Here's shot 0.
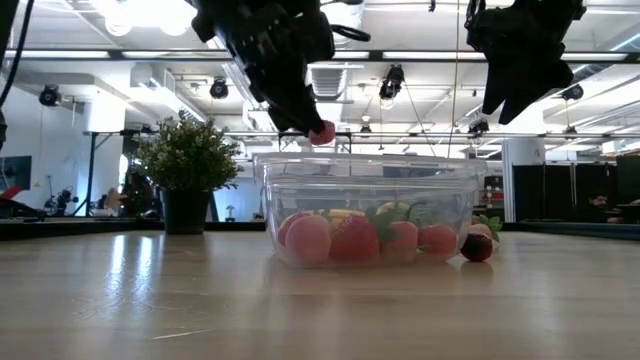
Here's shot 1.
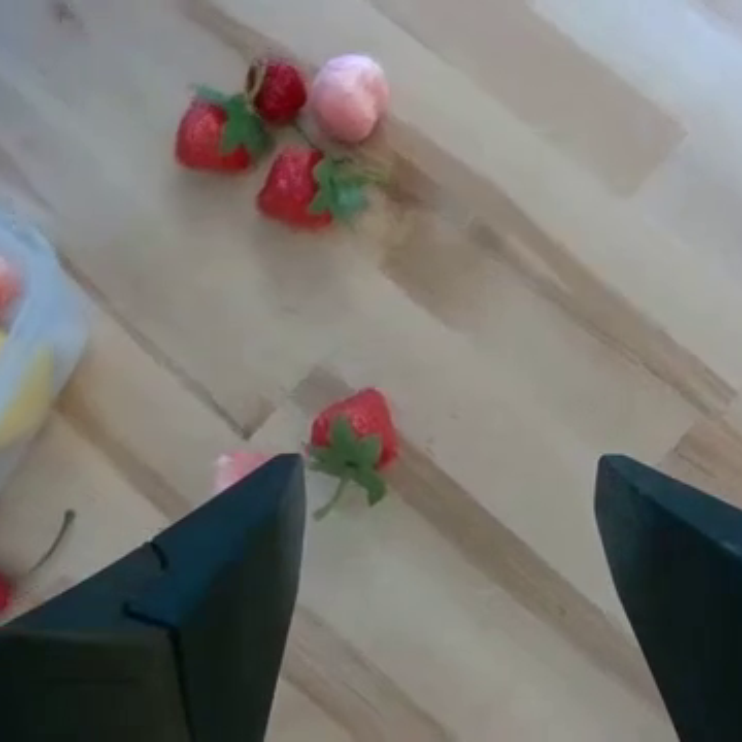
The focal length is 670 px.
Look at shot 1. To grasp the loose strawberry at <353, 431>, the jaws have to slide left.
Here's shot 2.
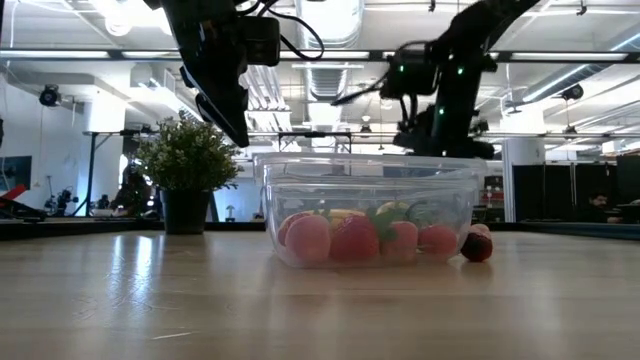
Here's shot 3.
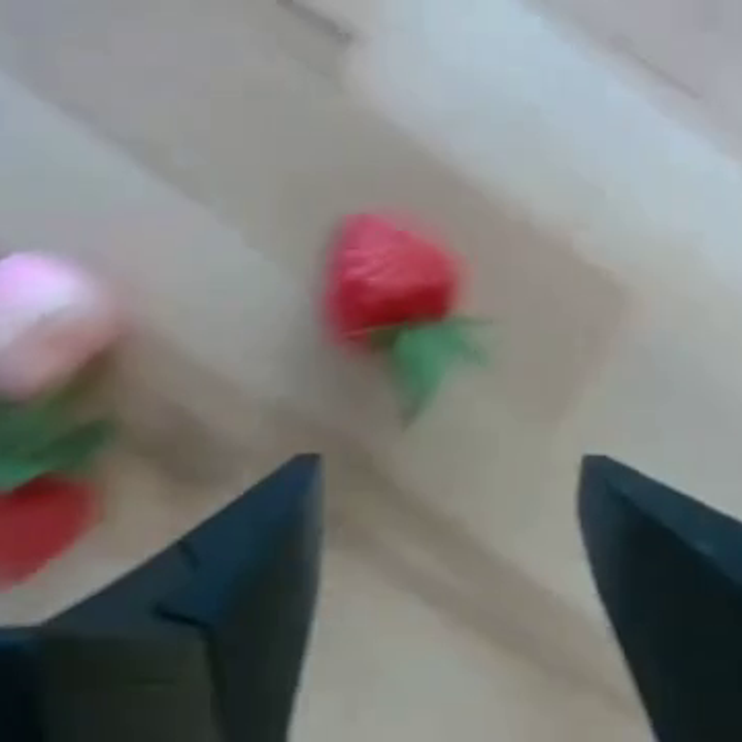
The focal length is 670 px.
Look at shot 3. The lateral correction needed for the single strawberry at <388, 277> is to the left.
